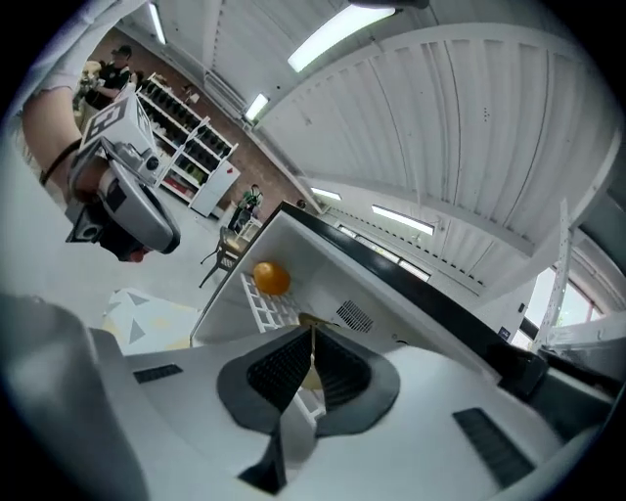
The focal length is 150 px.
Camera distance of the point at 307,263? About 0.40m
How far is the point at 432,303 from where the picture was taken? About 0.09m
Give the range difference of the point at 207,177 relative to the point at 186,291. About 1.62m
Depth to the point at 314,144, please. About 2.68m
Camera-to-point at 232,121 range? About 2.78m
For this image, determine the depth of the point at 290,182. About 4.22m
Judging from the image, how far is the point at 314,144 from the point at 307,263? About 3.19m
How far would I have to move to get from the point at 432,303 to the point at 186,291 in a straight line? About 1.90m
